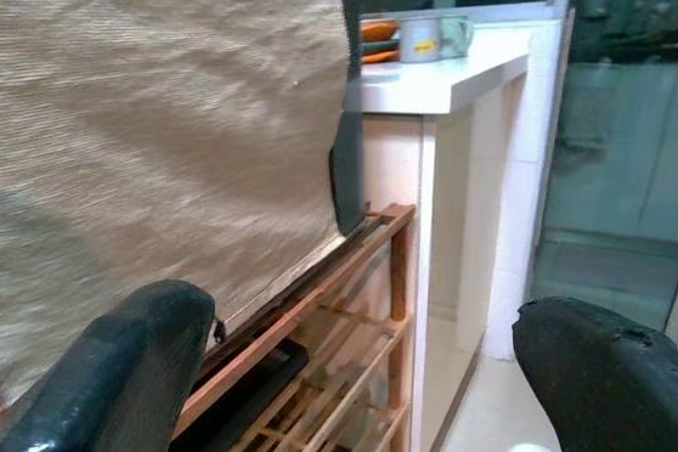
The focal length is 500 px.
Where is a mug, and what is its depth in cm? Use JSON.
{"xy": [430, 37], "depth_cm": 90.4}
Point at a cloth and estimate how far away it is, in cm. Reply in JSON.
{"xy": [134, 143], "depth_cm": 29.0}
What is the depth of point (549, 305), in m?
0.09
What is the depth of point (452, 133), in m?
0.70
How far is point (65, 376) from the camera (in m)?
0.06
